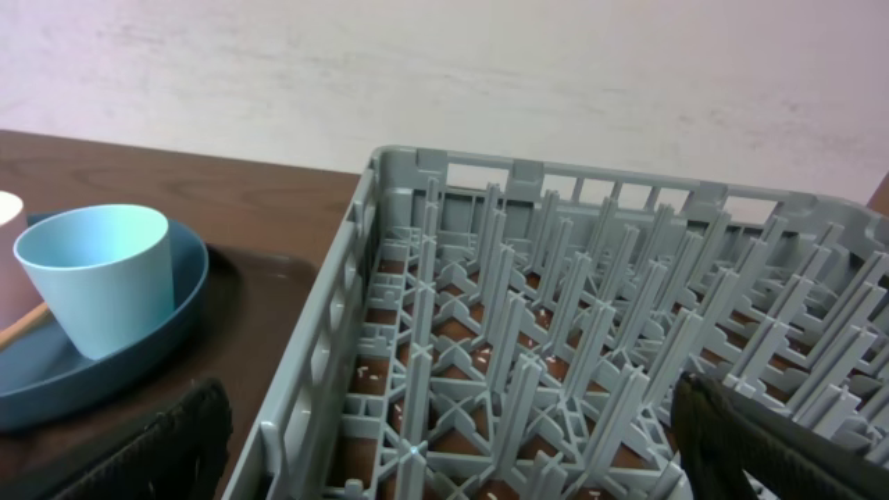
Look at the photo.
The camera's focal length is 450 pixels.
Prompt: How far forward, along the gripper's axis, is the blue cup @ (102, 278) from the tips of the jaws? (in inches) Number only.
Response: 5.6

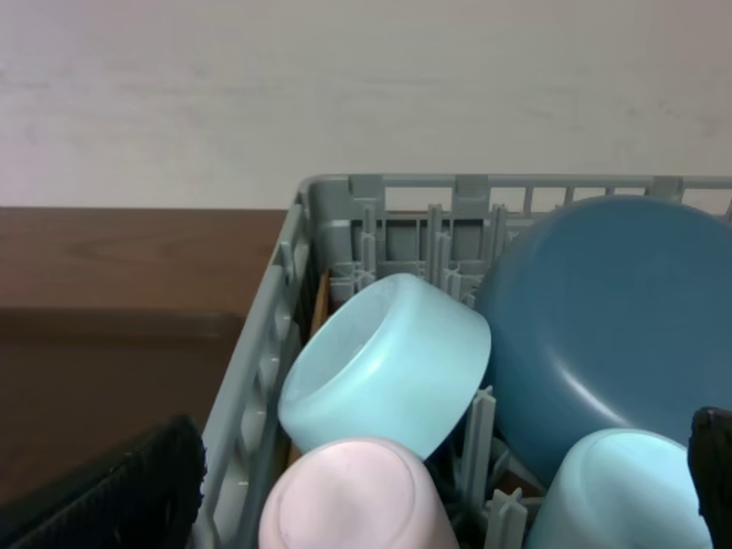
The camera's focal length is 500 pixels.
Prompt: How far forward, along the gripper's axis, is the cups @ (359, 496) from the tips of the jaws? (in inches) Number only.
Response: 1.6

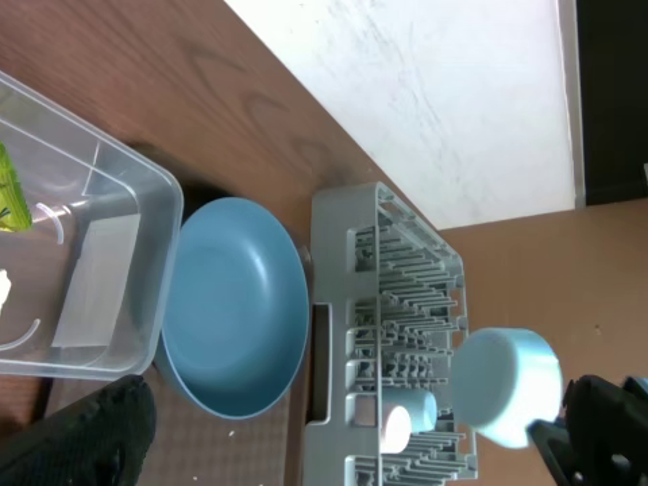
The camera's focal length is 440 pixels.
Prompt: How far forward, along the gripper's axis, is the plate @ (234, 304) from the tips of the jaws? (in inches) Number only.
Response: 12.4

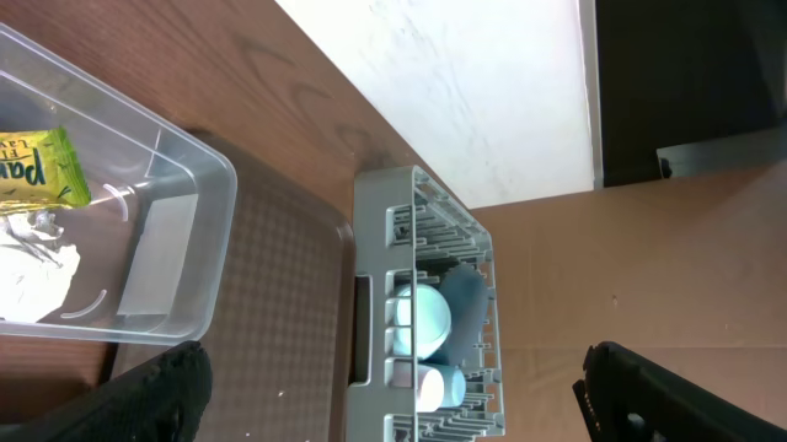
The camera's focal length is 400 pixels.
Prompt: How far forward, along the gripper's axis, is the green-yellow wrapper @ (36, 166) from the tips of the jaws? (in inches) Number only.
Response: 5.8

